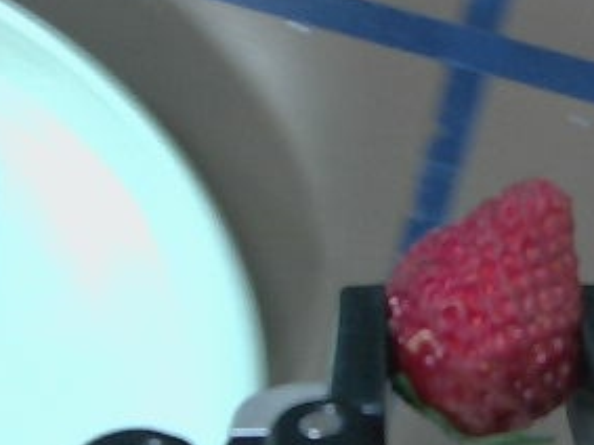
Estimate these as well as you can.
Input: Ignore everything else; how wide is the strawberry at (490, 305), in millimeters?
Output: 27 millimeters
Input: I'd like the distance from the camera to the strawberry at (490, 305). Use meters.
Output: 0.133 meters
